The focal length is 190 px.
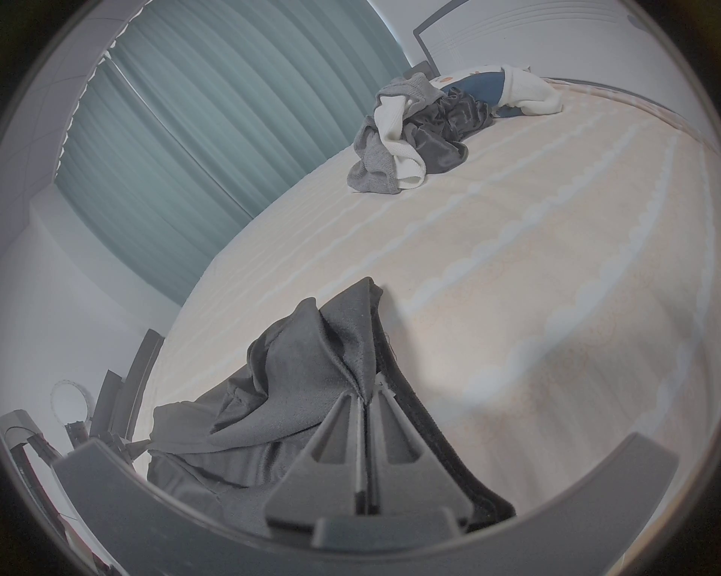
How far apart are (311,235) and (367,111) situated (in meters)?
1.454

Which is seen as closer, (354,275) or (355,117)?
(354,275)

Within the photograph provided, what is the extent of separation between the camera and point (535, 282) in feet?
0.327

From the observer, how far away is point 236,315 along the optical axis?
32.2 centimetres

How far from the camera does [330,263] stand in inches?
9.53

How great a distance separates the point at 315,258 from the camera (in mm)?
275

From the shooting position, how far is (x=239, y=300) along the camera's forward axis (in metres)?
0.357

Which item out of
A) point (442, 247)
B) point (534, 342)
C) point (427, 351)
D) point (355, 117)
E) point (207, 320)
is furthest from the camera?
point (355, 117)

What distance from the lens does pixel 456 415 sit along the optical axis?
8.6 centimetres

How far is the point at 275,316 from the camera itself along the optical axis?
0.240 metres

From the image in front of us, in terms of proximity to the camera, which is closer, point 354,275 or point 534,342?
point 534,342

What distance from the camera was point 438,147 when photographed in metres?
0.229

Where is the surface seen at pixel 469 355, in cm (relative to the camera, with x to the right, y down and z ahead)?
(6.4, 3.9, 10.2)

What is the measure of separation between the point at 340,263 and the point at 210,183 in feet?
5.851

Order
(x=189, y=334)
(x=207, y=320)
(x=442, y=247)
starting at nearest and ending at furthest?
(x=442, y=247), (x=207, y=320), (x=189, y=334)

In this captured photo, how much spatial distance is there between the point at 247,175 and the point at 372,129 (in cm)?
146.8

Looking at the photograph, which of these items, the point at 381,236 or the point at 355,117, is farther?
the point at 355,117

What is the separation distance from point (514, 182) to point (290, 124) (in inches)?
62.16

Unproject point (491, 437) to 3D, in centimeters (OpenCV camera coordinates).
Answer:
(6.5, 7.4, 7.0)

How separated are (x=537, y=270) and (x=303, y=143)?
1.628 m

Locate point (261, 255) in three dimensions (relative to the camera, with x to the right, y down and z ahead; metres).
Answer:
(-0.255, -0.083, 0.463)

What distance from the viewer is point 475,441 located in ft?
0.240

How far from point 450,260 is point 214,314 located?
537 mm
